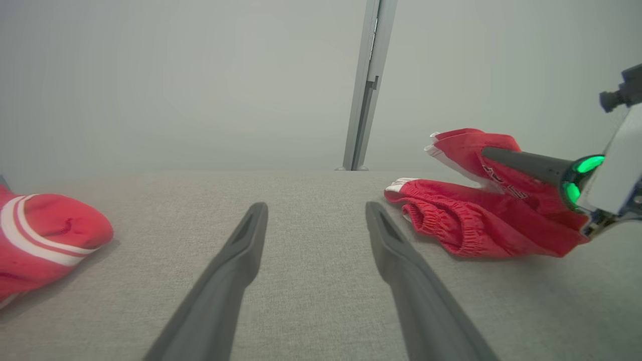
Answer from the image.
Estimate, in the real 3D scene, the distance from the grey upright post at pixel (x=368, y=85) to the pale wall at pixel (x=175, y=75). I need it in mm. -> They're about 467 mm apart.
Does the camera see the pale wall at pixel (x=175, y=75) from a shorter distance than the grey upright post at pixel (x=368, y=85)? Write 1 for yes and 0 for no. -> 1
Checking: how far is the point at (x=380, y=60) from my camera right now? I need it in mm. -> The point at (x=380, y=60) sits about 616 mm away.
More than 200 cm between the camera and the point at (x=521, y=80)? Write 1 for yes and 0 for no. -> 0
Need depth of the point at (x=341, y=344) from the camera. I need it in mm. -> 176 mm.
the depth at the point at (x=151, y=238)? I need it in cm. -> 24.5 cm from the camera.
